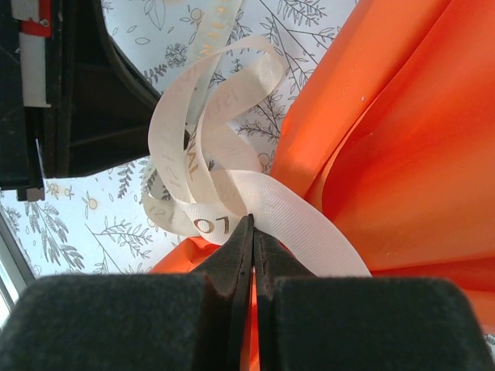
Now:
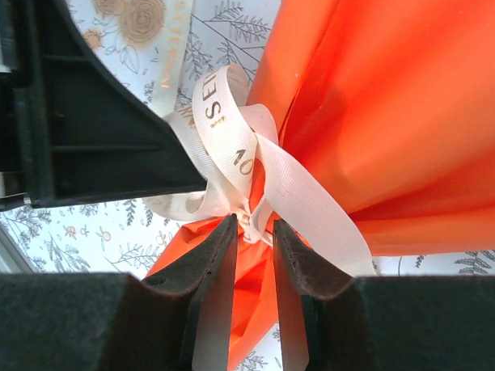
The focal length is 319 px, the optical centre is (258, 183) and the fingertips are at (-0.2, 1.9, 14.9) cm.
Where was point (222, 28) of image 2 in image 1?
[271, 1]
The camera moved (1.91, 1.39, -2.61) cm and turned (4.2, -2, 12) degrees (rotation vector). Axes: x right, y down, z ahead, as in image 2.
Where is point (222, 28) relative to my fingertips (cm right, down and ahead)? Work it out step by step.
In image 1: (271, 1)
Lens distortion: small
With the camera's turn undone = (271, 1) rotated by (-4.2, 2, -12) degrees = (247, 31)
Parallax in x = 247 - 222 = 25 px
Pixels from centre = 247 - 258 = -11 px
Depth = (focal length × move right - pixels from centre × move ahead) / parallax = (319 × 1.91 - (-11) × (-2.61)) / 25 = (609.29 - 28.71) / 25 = 580.58 / 25 = 23.2 cm
Right of the camera = (x - centre x) × depth / focal length = (222 - 258) × 23.2 / 319 = -2.6 cm
Down from the camera = (y - centre y) × depth / focal length = (28 - 183) × 23.2 / 319 = -11.3 cm
From the fingertips = (right, down, depth) - fingertips = (-2.6, -11.3, 23.2) - (-0.2, 1.9, 14.9) = (-2.4, -13.2, 8.3) cm
Would the fingertips close on that exact spot? no
